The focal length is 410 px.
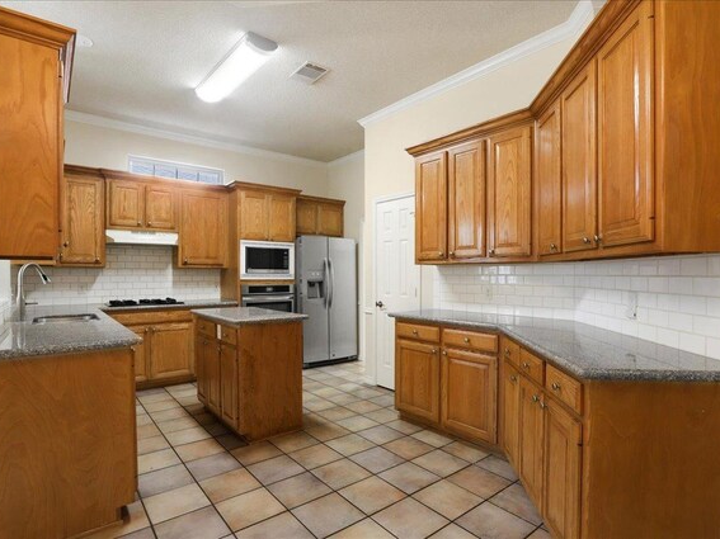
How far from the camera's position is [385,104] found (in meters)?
4.48

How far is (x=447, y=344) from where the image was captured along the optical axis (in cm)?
313

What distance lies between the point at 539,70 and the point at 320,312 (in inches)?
152

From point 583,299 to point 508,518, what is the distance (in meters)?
1.55

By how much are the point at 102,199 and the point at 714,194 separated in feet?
17.3

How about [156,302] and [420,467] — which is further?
[156,302]

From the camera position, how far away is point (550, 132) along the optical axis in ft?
8.63

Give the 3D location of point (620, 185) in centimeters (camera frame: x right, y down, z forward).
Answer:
(117, -38, 183)

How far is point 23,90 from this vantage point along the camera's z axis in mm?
1963

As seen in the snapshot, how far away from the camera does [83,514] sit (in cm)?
202

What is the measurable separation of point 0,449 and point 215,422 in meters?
1.85

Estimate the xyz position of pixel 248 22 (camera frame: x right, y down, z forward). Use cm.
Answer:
(-82, -181, 302)

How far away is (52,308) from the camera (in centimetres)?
430

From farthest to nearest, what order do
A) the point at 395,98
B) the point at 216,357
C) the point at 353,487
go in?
the point at 395,98
the point at 216,357
the point at 353,487

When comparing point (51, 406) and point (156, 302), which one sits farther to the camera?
point (156, 302)

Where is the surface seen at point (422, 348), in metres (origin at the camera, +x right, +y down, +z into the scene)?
(0.51, 0.64, 3.34)

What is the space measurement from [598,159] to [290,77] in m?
2.88

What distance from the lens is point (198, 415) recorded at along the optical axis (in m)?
3.76

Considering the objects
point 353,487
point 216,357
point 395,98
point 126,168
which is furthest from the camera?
point 126,168

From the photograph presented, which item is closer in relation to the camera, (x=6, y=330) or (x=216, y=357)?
(x=6, y=330)

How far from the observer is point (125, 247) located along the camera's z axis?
5.08 metres

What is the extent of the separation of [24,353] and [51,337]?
35 cm

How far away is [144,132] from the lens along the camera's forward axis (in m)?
5.20
